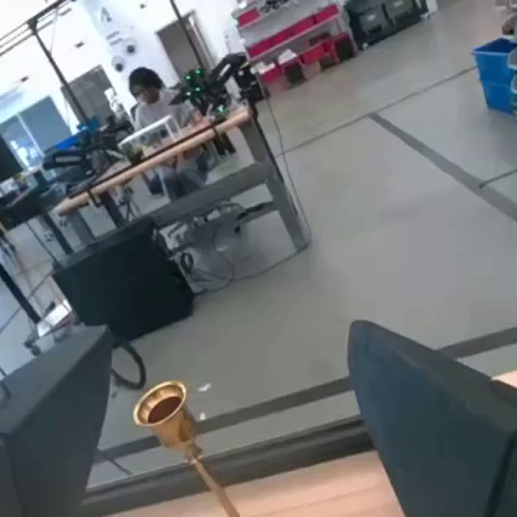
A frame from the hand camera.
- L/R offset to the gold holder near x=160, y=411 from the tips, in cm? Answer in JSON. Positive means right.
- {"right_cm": -2.8}
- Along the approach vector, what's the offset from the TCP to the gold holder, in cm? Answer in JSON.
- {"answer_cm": 12.2}
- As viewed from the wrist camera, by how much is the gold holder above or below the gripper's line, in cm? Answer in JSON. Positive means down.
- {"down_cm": 11.7}
